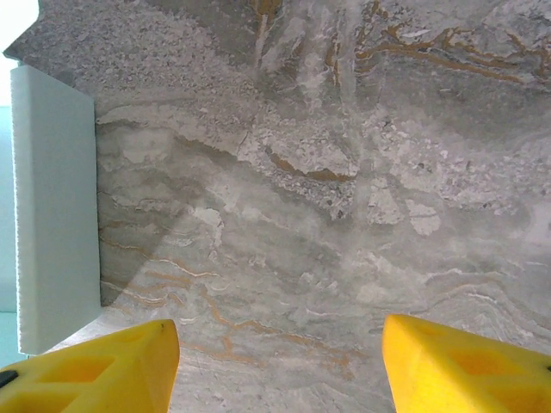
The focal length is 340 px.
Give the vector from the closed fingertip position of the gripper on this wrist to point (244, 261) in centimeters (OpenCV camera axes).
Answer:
(-1.5, -1.1, 5.5)

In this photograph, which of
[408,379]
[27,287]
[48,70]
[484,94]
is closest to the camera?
[408,379]

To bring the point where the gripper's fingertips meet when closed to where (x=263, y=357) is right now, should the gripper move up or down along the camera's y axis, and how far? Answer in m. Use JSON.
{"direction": "down", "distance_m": 0.032}

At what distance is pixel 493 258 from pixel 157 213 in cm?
14.5

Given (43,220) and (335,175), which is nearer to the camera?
(43,220)

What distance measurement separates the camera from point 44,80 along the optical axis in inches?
4.76

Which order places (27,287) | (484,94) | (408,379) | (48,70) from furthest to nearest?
(48,70)
(484,94)
(27,287)
(408,379)

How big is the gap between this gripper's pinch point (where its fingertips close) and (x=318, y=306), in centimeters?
5.5

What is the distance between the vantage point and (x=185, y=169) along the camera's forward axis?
150mm

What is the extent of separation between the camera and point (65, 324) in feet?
0.427

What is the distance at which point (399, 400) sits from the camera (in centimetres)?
8.5

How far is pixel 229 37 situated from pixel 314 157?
64 millimetres

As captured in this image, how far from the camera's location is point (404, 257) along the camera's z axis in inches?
5.54

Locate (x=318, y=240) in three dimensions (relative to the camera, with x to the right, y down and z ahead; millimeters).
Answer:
(18, 14, 144)

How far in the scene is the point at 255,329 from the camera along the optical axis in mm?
149

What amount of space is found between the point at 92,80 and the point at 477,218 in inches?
7.06

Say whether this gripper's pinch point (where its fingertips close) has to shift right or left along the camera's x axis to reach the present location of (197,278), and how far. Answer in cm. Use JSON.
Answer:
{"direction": "left", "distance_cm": 3.7}

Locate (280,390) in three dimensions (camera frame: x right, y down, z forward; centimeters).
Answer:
(0.2, 8.1, 14.8)

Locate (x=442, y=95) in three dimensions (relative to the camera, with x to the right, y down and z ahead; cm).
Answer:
(6.8, -4.6, 13.7)

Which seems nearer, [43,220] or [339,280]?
[43,220]

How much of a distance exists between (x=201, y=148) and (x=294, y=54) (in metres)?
0.057

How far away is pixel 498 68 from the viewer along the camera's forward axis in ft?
0.439

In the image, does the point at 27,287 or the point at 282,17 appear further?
the point at 282,17

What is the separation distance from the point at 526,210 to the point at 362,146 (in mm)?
70

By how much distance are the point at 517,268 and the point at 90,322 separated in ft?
0.600

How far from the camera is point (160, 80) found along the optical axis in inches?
5.90

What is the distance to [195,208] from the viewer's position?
15.0 centimetres
